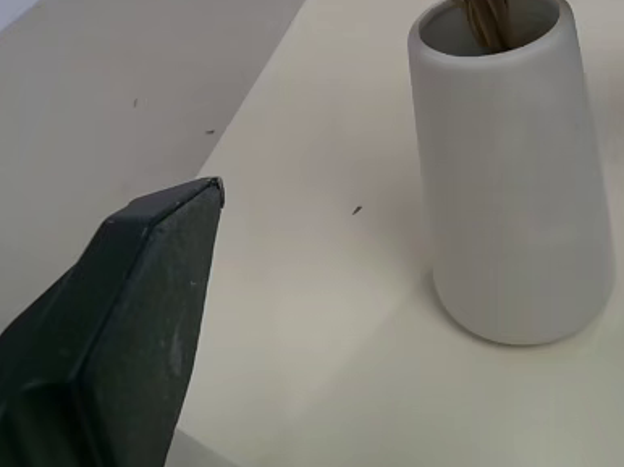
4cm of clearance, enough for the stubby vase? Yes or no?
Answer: No
